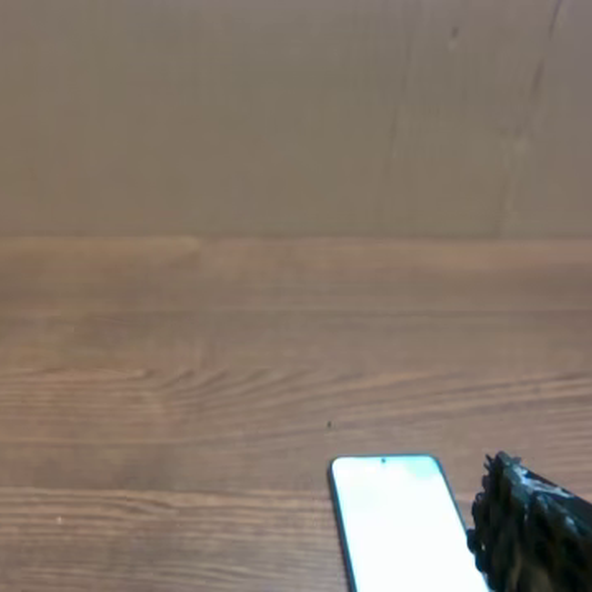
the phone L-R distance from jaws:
right: 103 millimetres
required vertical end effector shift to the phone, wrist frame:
down: 197 millimetres
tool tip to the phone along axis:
160 millimetres
